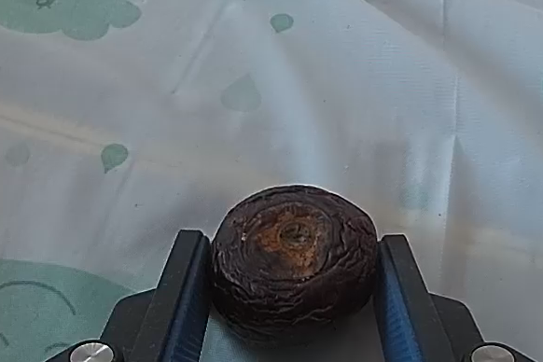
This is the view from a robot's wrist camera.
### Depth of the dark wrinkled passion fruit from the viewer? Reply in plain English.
Roughly 10.8 centimetres from the viewpoint.

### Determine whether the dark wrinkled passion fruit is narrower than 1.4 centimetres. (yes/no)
no

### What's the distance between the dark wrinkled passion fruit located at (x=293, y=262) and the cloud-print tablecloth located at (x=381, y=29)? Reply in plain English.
9.2 centimetres or so.

